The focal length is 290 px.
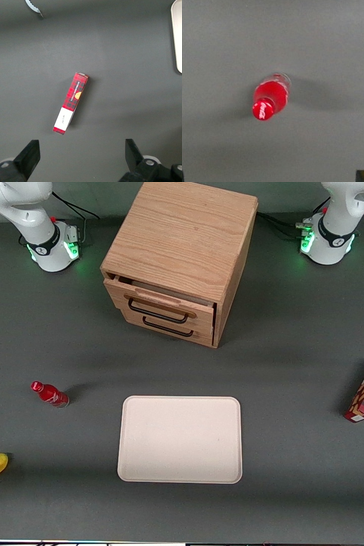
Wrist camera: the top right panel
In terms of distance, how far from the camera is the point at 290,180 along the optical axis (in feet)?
1.923

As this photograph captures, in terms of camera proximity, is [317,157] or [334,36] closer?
[334,36]

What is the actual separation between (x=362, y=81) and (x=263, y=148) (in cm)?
22.8

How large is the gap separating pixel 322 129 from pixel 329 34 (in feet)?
0.594

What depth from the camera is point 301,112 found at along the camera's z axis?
0.558 meters

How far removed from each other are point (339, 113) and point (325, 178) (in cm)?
13.6

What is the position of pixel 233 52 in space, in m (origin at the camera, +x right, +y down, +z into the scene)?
(-0.073, -0.073, 0.548)

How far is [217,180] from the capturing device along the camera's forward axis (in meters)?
0.601

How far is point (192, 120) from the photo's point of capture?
1.905 ft

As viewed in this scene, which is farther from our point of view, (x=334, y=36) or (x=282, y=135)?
(x=282, y=135)

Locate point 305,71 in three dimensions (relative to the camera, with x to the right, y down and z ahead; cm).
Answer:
(6.1, -3.7, 54.2)

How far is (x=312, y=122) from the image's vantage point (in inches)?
22.03

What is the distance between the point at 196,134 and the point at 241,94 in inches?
4.77

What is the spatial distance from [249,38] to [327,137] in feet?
0.786

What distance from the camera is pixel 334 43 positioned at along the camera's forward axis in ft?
1.730

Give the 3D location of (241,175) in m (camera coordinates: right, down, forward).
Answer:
(-0.063, 0.169, 0.594)

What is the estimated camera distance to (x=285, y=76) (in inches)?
21.47

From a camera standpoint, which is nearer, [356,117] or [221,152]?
[356,117]

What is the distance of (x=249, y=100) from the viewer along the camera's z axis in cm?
56.3

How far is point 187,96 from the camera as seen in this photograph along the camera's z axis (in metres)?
0.573

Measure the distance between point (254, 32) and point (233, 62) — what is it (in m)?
0.071
